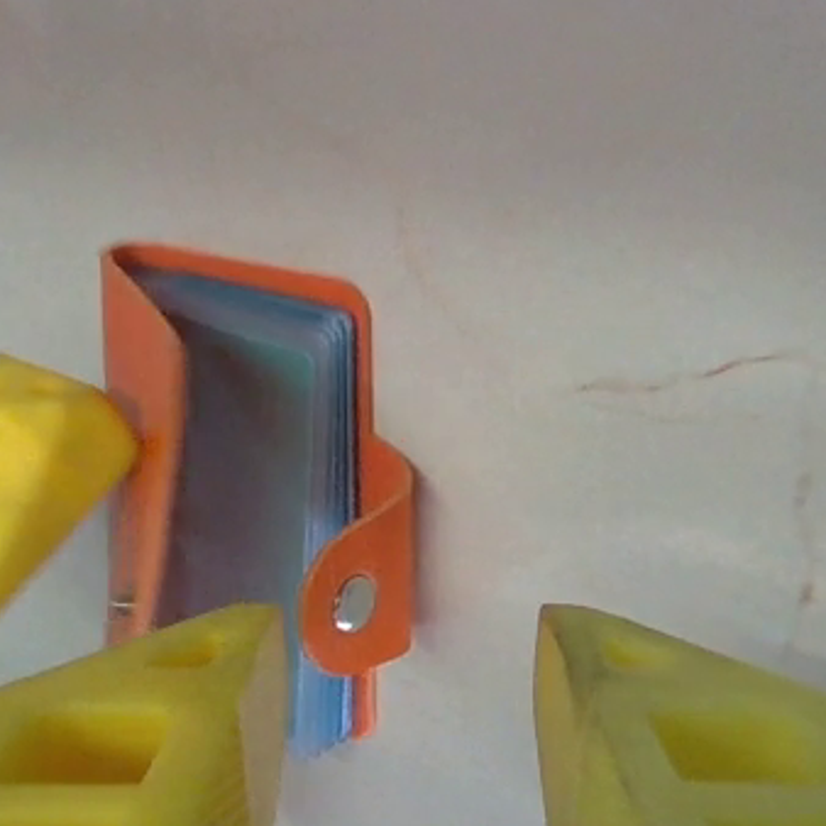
To bring the tool in line with the small orange fold-over card holder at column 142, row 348, nudge it left.
Relative to the camera, the small orange fold-over card holder sits at a depth of 8.2 in.
